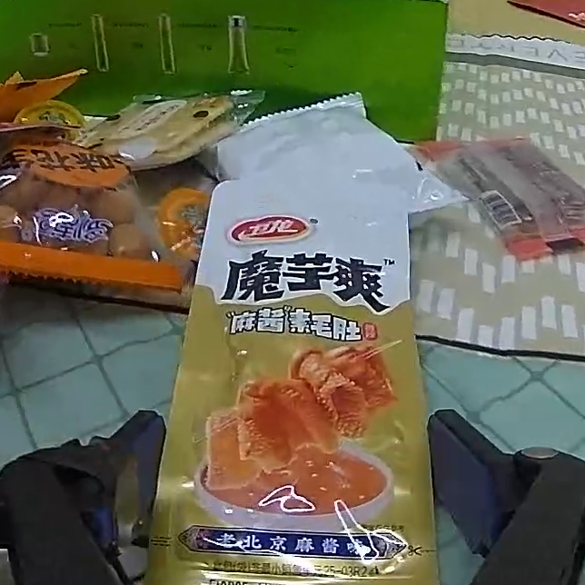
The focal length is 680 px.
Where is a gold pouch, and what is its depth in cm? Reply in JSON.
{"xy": [295, 492], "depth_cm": 12.6}
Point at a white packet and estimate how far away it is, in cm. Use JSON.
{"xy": [331, 135], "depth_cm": 24.9}
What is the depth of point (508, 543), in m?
0.068
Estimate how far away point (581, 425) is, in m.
0.169
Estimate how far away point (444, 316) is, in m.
0.207
